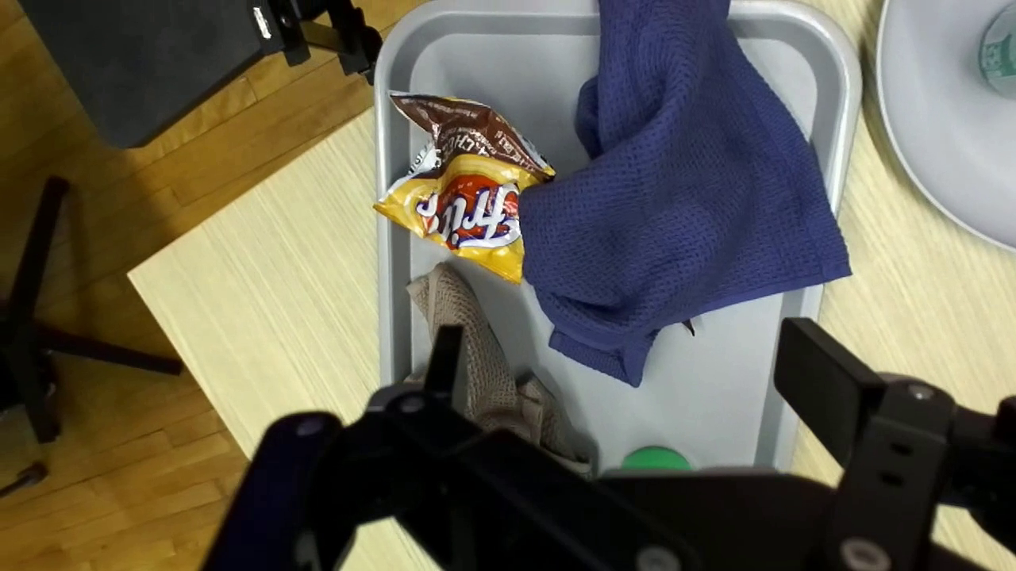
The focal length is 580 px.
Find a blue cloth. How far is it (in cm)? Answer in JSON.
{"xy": [675, 206], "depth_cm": 33.6}
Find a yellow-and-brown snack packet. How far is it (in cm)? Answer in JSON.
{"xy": [476, 210], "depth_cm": 39.8}
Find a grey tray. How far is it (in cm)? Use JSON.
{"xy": [723, 397], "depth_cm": 41.5}
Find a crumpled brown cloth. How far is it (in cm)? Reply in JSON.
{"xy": [480, 350], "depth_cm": 39.0}
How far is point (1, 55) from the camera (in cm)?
135.9
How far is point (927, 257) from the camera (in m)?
0.366
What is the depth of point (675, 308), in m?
0.360
